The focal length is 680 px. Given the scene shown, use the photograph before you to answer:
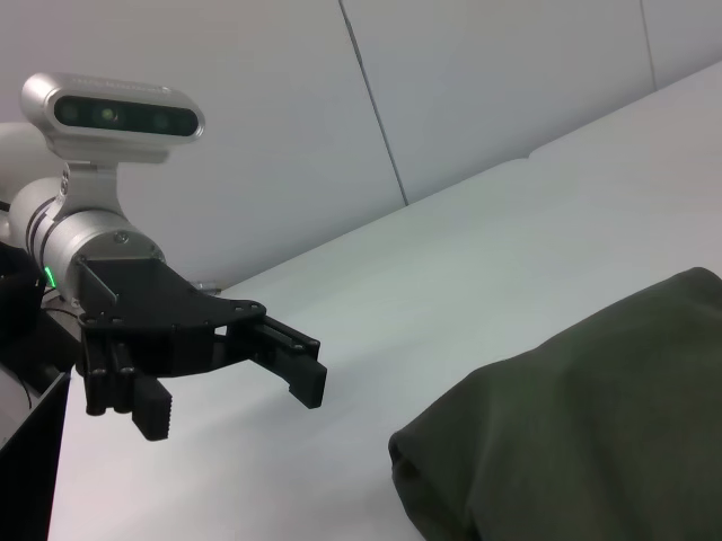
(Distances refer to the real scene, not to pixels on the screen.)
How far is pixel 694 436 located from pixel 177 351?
24.5cm

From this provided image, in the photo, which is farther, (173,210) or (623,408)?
(173,210)

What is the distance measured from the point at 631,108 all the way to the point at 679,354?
640 millimetres

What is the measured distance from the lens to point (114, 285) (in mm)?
376

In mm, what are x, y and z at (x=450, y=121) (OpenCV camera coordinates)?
(106, -195, 875)

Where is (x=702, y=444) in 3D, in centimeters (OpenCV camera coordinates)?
(14.3, 7.3, 29.5)

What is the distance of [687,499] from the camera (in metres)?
0.276

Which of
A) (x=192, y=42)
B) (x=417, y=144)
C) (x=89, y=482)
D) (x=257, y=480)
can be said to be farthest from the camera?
(x=417, y=144)

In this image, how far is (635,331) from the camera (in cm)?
37.8

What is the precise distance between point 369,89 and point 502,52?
180 millimetres

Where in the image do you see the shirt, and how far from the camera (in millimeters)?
(587, 428), 322 millimeters

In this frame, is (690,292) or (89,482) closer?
(690,292)

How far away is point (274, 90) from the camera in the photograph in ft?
2.607

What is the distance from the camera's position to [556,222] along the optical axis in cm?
67.3

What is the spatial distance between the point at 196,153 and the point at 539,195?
1.281 ft

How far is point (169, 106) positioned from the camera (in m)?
0.402

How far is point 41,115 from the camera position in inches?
14.35

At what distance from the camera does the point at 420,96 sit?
2.796ft
